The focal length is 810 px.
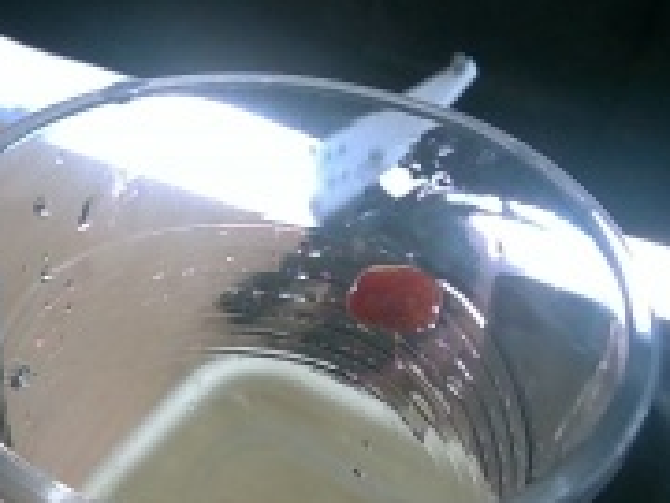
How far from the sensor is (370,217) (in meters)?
0.13

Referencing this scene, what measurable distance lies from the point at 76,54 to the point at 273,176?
5.167ft

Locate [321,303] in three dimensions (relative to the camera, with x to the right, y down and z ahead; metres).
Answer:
(-0.003, 0.009, 0.138)

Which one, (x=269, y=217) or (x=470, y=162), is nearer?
(x=470, y=162)

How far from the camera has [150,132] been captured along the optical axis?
11.7cm

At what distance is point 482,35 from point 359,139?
124.3 cm

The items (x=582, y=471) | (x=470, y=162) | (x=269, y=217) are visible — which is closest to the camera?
(x=582, y=471)

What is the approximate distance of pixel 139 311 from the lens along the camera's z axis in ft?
0.44

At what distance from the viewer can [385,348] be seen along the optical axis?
134mm

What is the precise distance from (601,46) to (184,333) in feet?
4.04

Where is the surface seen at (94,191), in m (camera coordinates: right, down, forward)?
(-0.035, -0.009, 0.115)

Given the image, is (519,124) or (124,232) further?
(519,124)

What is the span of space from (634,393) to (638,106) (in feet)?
4.27

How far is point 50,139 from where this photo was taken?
0.10 metres

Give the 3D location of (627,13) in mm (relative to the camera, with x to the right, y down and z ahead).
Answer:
(388, -324, 1237)

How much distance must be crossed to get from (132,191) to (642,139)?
1.30m

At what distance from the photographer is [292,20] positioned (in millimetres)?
1392

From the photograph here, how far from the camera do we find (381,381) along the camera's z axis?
137 millimetres

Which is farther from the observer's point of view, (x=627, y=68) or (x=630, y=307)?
(x=627, y=68)

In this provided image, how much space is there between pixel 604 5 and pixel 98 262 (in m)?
1.23

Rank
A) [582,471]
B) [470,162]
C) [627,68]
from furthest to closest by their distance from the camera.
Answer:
[627,68] → [470,162] → [582,471]

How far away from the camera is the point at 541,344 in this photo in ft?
0.33

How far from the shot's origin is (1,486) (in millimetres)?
60
